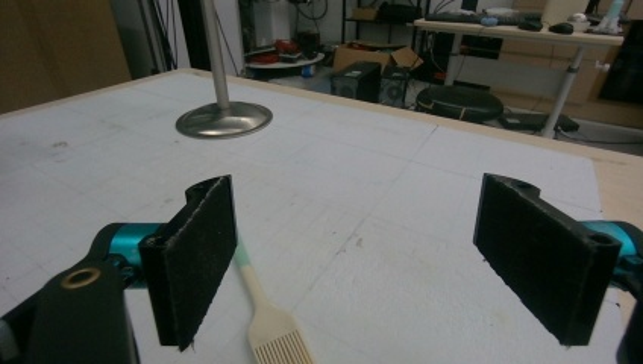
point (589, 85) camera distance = 1.967 m
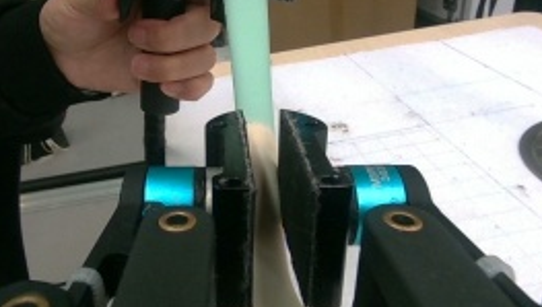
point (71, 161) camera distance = 1.678 m
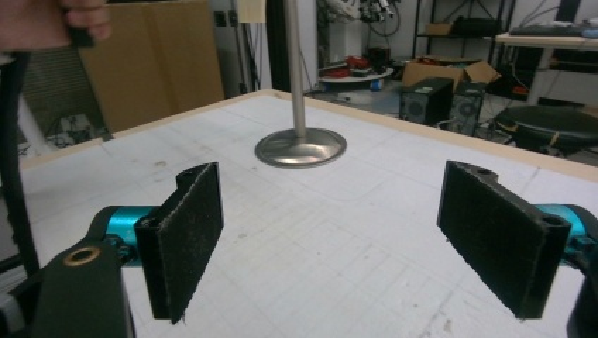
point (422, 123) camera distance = 1.761 m
